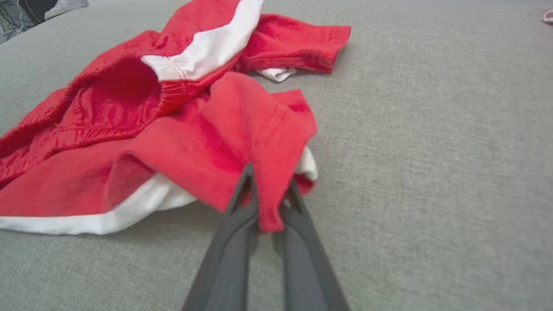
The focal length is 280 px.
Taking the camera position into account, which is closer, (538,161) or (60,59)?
(538,161)

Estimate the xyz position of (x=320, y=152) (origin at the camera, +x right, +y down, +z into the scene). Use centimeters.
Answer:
(2.6, -0.2, 17.0)

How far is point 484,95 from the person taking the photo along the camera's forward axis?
185 mm

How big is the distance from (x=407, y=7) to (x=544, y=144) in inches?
8.70

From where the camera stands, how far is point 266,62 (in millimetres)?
220

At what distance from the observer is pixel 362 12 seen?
1.007 feet

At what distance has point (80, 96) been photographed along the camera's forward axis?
0.181 meters

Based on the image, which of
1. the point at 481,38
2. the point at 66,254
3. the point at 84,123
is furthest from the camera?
the point at 481,38

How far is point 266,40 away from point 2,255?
231mm

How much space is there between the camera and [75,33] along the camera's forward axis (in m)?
0.387

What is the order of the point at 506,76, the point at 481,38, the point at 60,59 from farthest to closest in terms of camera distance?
1. the point at 60,59
2. the point at 481,38
3. the point at 506,76

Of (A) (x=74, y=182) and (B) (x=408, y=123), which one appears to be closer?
(A) (x=74, y=182)

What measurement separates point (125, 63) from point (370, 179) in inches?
6.43

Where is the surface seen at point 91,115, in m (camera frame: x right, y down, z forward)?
(-0.120, -0.026, 0.175)

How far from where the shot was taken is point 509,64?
0.206 metres

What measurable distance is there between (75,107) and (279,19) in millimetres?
176

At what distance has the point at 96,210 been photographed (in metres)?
0.147

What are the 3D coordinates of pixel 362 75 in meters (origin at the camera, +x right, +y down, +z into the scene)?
(0.066, -0.062, 0.215)

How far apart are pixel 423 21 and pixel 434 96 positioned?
0.425 ft

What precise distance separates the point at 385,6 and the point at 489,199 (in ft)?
0.858

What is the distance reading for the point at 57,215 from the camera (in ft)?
0.498

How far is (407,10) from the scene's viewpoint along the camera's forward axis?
0.983 ft

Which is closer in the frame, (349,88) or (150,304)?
(150,304)
